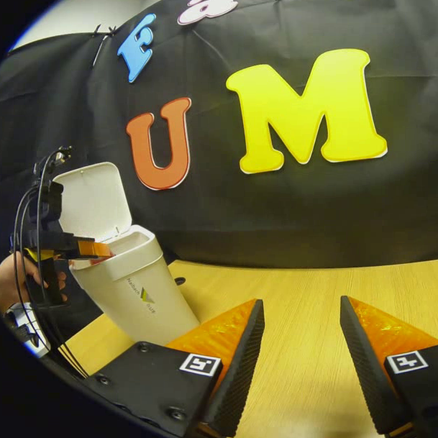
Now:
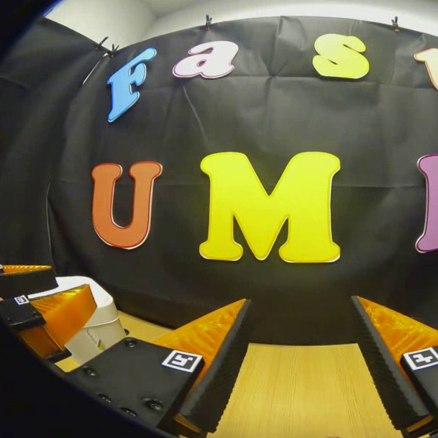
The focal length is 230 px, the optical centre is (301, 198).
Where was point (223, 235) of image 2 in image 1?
[261, 145]
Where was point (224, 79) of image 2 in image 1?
[230, 13]
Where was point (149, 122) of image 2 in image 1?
[169, 67]
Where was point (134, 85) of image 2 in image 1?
[144, 45]
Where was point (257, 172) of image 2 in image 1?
[284, 77]
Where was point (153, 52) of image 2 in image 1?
[153, 16]
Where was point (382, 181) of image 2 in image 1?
[419, 71]
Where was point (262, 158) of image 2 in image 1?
[286, 65]
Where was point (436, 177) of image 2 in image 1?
out of view
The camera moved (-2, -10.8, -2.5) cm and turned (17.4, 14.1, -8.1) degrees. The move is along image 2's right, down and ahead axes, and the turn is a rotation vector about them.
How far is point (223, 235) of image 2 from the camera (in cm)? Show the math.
Same point in image 1: (261, 145)
Lens distortion: too large to triangulate
Estimated depth ~ 55.0 cm
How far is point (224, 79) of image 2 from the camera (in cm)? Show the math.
Same point in image 1: (230, 13)
Lens distortion: too large to triangulate
Estimated depth ~ 60.3 cm
